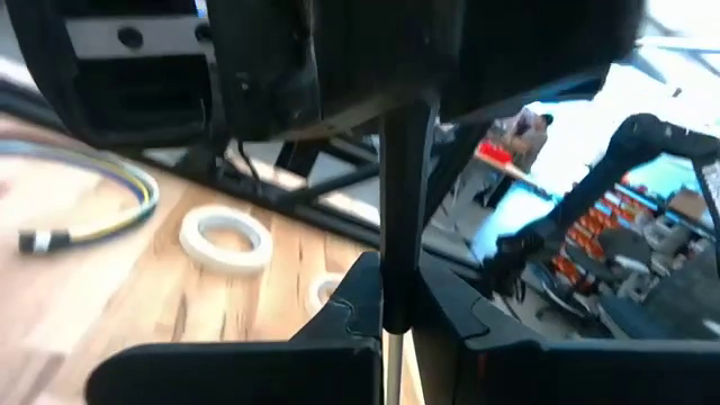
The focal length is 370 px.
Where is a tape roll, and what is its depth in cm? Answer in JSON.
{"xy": [214, 217], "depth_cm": 48.3}
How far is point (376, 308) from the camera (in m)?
0.070
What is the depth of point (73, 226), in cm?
37.7
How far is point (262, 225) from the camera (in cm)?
54.9
